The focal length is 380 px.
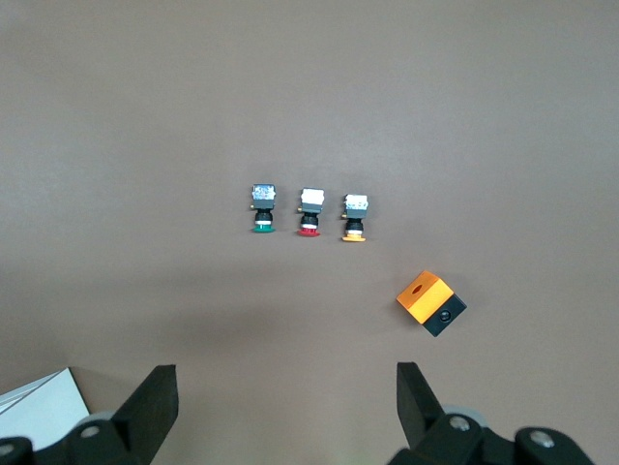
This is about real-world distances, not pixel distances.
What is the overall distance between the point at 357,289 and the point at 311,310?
0.088 metres

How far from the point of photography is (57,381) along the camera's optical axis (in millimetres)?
610

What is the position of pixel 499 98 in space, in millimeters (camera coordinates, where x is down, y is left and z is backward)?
(-231, -319, -632)

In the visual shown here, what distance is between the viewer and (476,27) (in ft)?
2.034

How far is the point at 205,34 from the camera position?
61.0 centimetres

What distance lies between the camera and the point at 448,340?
2.196 ft

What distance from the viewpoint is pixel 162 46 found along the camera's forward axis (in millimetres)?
610

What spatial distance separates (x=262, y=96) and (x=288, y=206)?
0.618 ft

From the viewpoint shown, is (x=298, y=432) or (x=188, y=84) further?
(x=298, y=432)

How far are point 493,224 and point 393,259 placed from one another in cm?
18.7

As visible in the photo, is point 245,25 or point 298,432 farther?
point 298,432

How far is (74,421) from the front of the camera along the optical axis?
2.008 feet

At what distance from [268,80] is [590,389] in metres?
0.801

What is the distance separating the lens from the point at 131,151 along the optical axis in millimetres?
624

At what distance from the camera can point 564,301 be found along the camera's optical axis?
26.30 inches

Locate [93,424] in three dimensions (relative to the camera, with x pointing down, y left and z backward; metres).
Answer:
(0.057, 0.066, -0.111)
